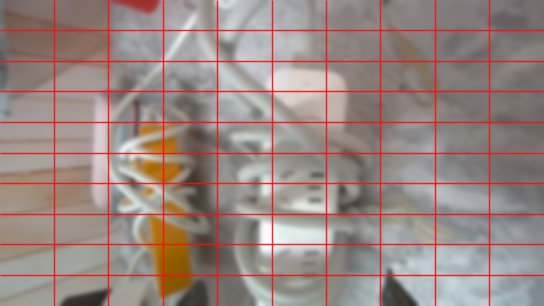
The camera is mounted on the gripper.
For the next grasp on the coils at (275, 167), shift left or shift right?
Left.
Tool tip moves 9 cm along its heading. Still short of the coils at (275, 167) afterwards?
Nope.
